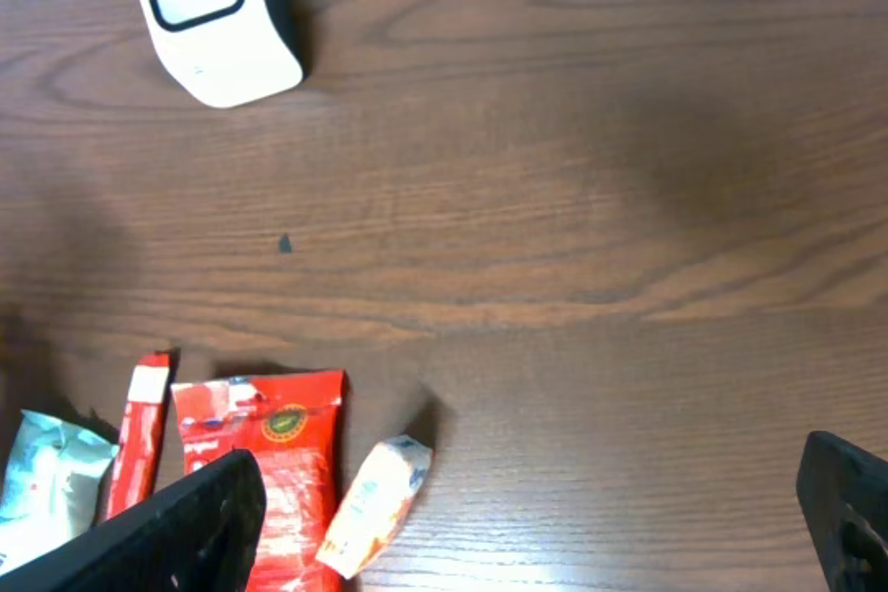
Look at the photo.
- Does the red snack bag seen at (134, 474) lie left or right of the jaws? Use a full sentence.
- Horizontally, the red snack bag seen at (134, 474) is offset from the gripper to the left.
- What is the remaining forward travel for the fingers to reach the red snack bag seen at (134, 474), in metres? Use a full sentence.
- Looking down the gripper's axis, the fingertips are behind the red snack bag seen at (134, 474) by 0.212 m.
